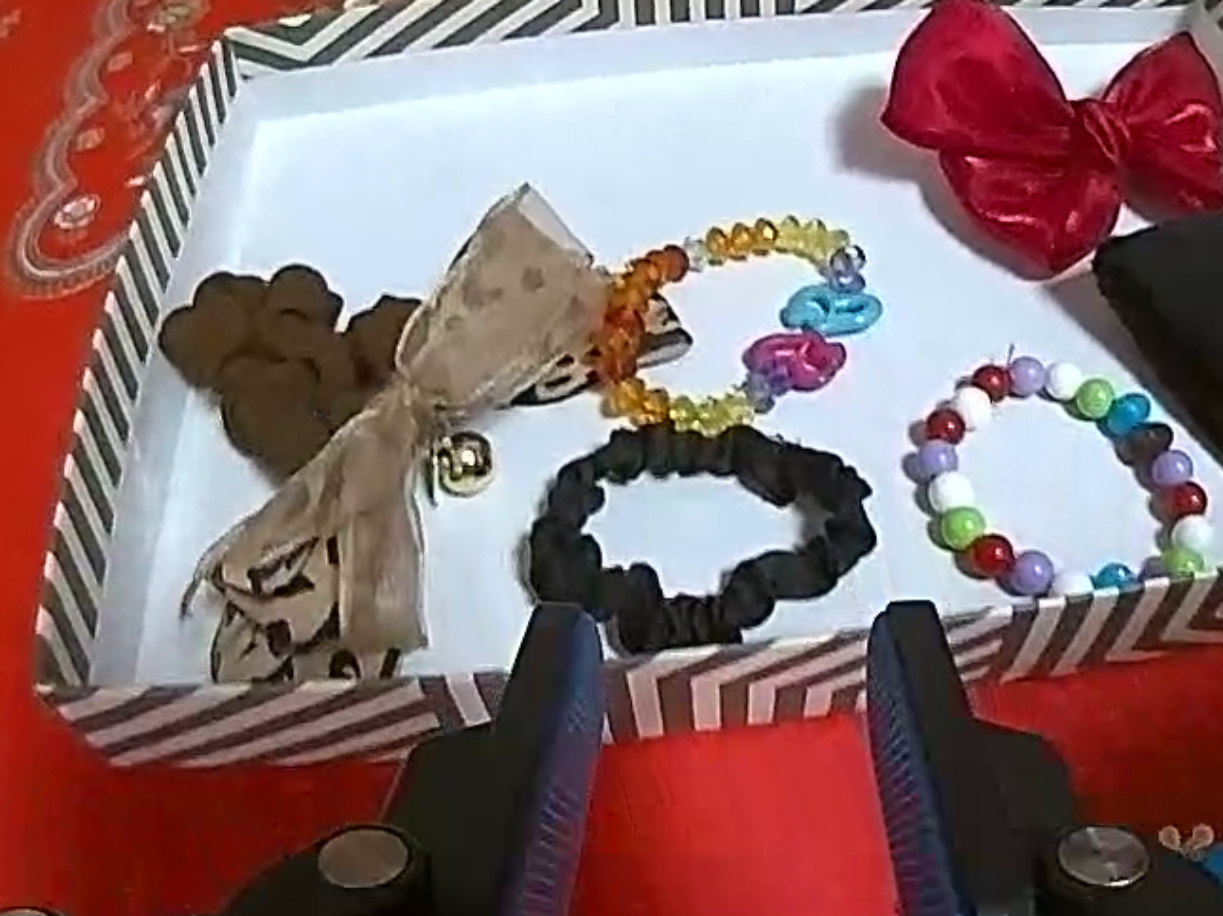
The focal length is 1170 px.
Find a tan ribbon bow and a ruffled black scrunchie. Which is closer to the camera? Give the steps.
Tan ribbon bow: at (512, 301), depth ~ 25.6 cm
Ruffled black scrunchie: at (627, 600), depth ~ 22.2 cm
Compare the depths: 22.2 < 25.6
Closer: ruffled black scrunchie
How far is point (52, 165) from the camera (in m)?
0.351
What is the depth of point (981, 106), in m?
0.311
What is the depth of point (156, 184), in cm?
27.7
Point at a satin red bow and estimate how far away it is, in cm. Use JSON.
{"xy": [1038, 165], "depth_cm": 31.0}
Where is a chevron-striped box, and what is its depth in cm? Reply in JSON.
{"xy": [343, 139], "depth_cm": 34.5}
